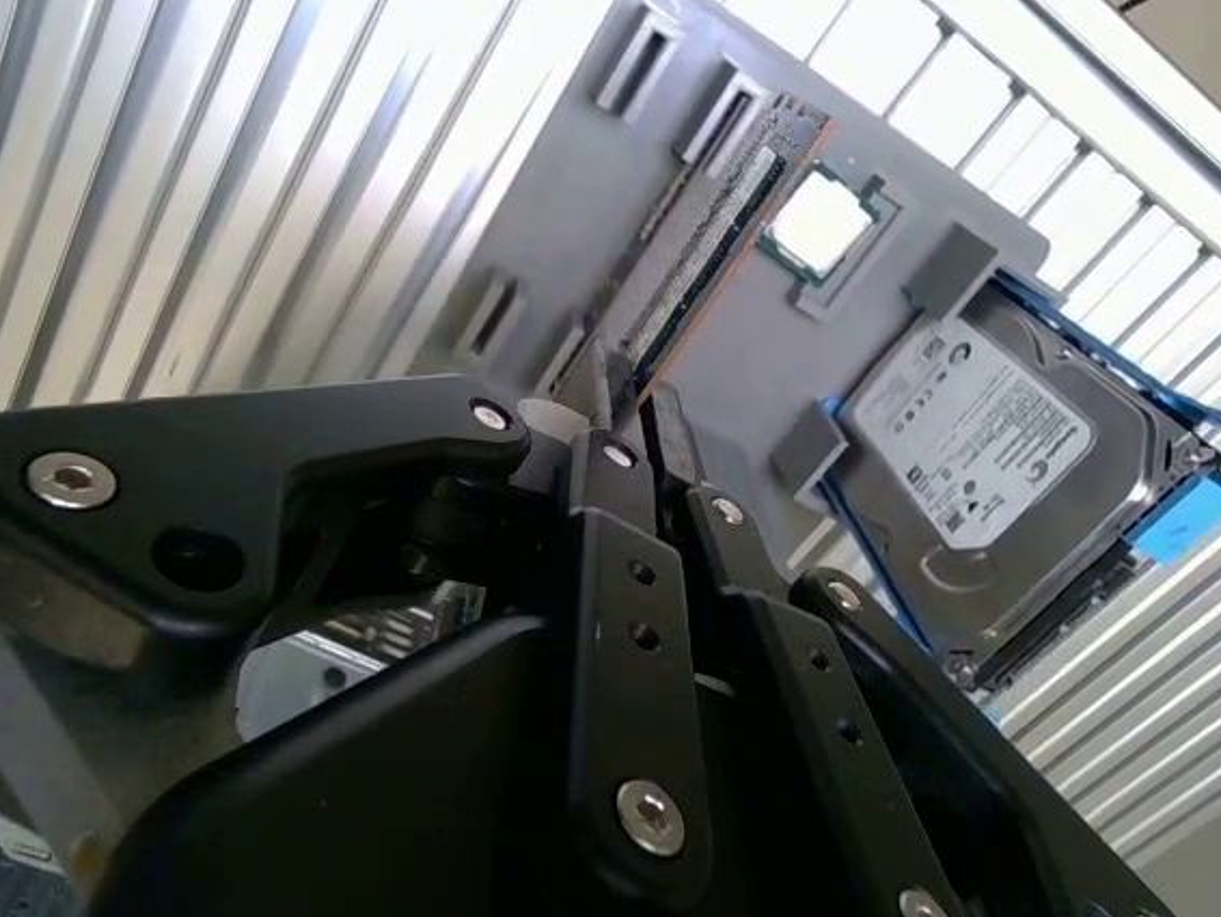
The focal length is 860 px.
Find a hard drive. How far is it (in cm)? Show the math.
Pixel: (997, 475)
Endpoints: (896, 590), (1093, 361)
Apparent span = sqrt((1093 - 896)^2 + (590 - 361)^2) = 302 px
Actual span: about 10.0 cm
Depth = focal length * actual span / apparent span = 860 * 10.0 / 302 = 28.5 cm
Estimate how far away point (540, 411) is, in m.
0.13
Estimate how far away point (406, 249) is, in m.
0.34
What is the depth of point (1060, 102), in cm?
33.1
